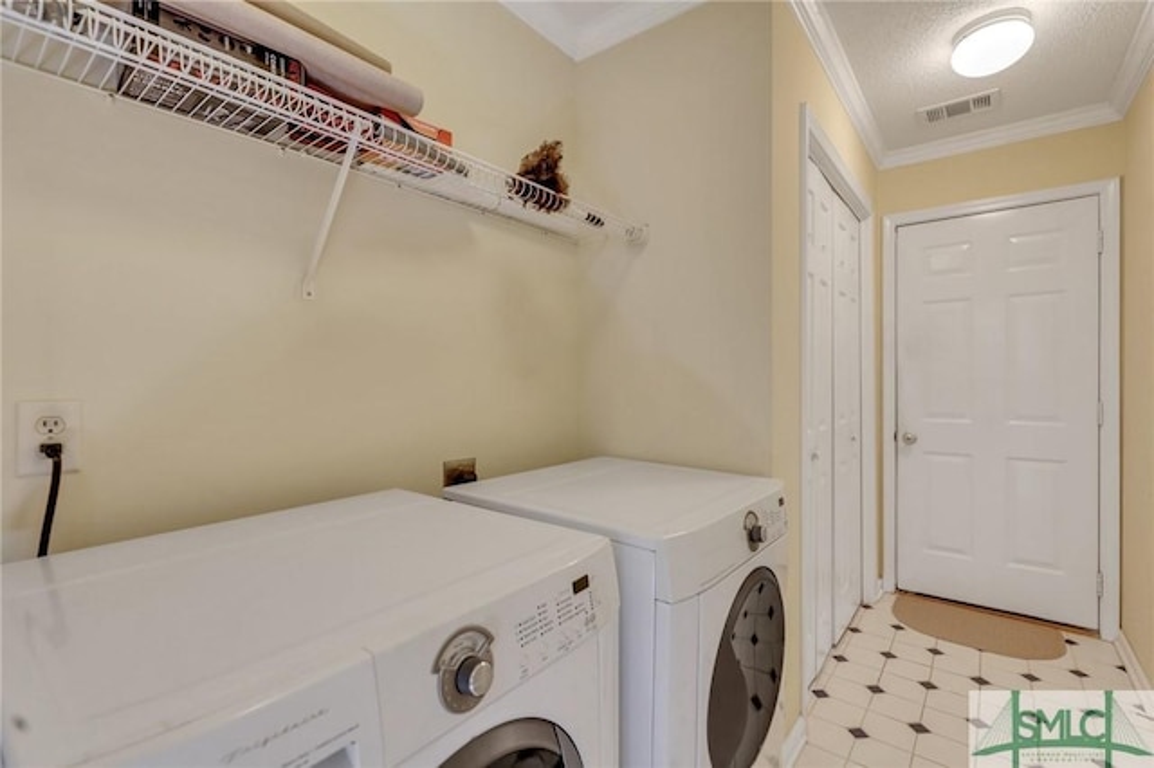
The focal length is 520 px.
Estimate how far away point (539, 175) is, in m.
1.549
